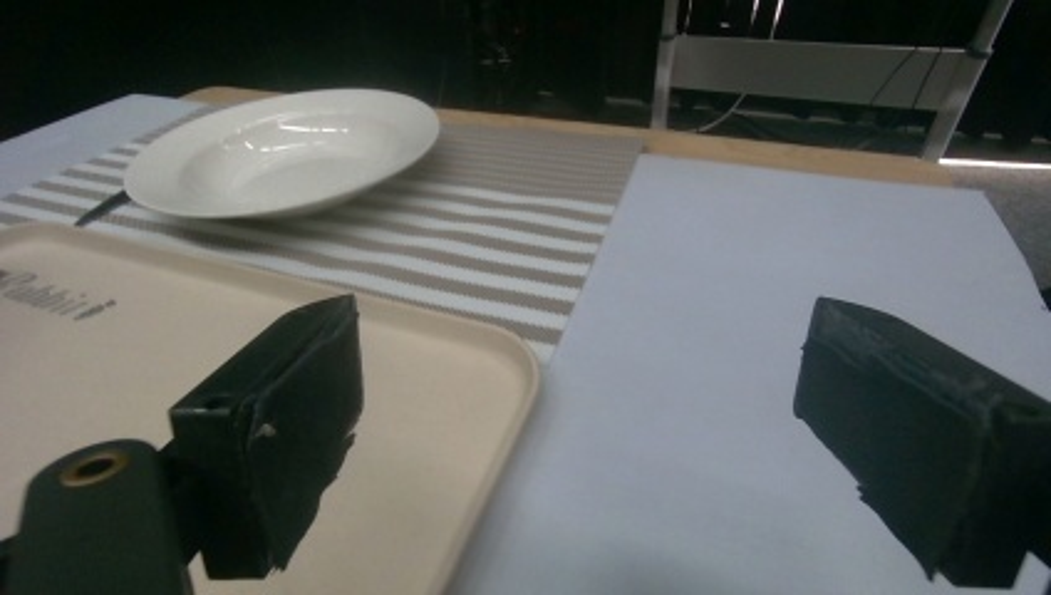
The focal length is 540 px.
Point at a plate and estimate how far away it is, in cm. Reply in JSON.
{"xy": [278, 154], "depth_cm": 43.1}
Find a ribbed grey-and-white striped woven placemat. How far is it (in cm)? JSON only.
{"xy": [469, 241], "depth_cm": 33.3}
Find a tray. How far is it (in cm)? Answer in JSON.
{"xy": [130, 316], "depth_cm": 28.7}
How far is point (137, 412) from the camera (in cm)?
23.6
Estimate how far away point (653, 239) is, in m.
0.33
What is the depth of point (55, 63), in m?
0.80
